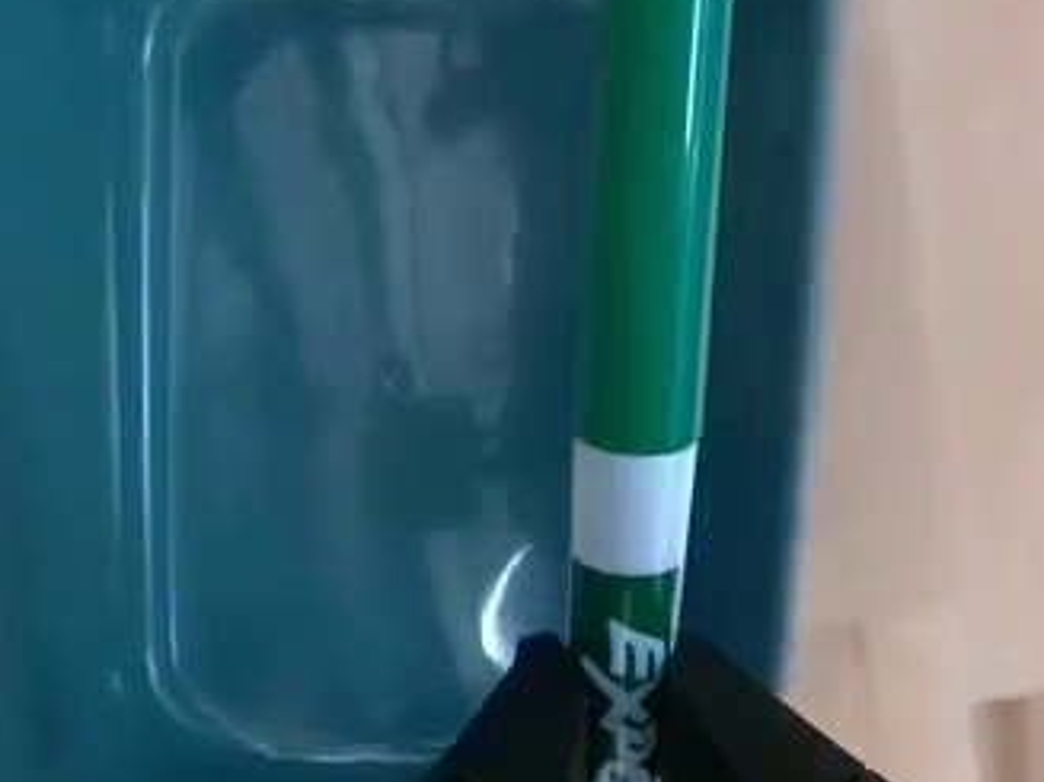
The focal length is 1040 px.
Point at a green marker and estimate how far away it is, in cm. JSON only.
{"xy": [675, 129], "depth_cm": 8.0}
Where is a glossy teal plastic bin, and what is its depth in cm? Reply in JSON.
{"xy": [276, 132], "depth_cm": 22.1}
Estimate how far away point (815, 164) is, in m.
0.21
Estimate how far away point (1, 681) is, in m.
0.19
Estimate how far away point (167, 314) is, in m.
0.23
